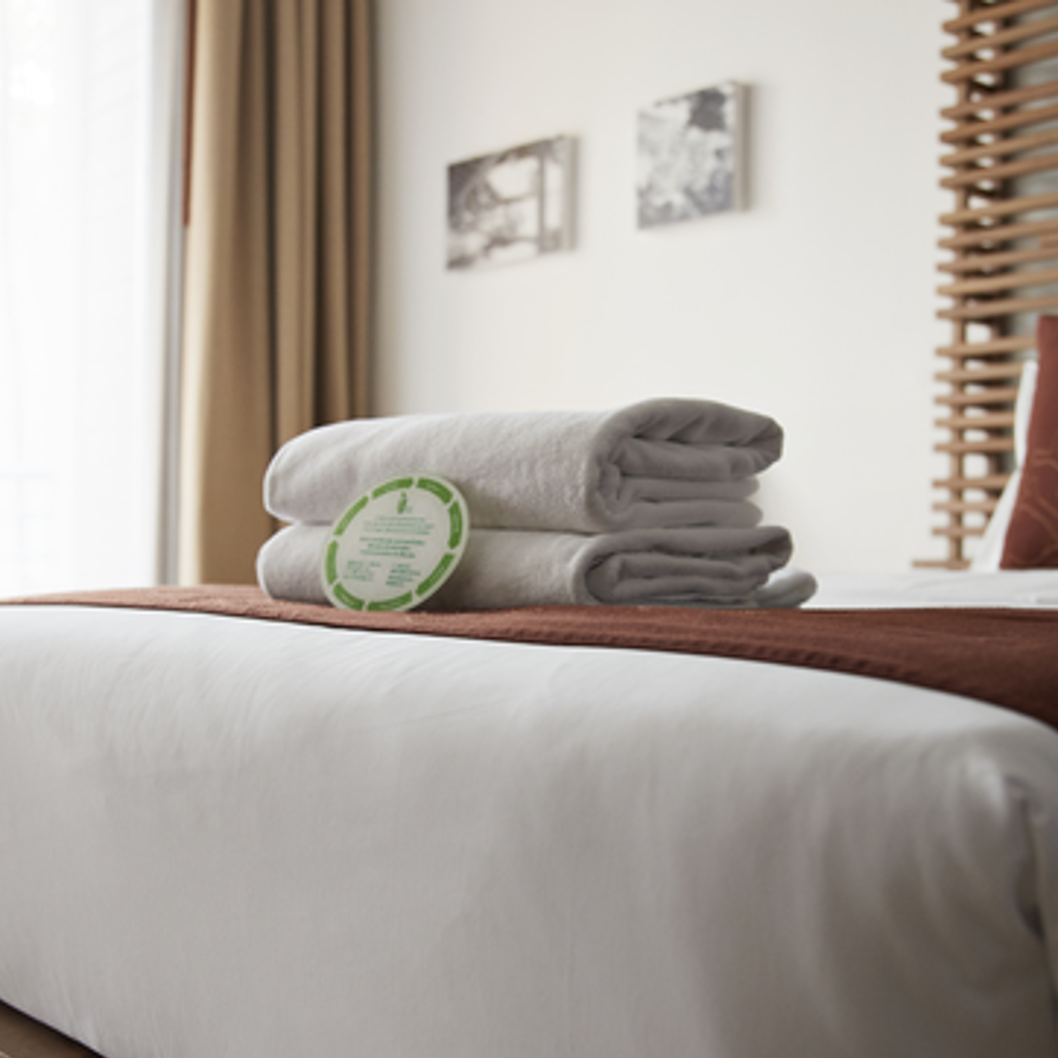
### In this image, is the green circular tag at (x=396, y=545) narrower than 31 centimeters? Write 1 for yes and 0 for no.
1

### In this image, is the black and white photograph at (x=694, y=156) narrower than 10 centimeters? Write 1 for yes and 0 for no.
0

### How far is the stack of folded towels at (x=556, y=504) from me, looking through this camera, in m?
It's 1.257 meters away.

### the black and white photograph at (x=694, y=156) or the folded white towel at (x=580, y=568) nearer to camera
The folded white towel, by the look of it.

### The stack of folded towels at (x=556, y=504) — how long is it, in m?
Somewhere around 0.379 meters.

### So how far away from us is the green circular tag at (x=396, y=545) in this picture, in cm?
It's about 131.7 centimeters away.

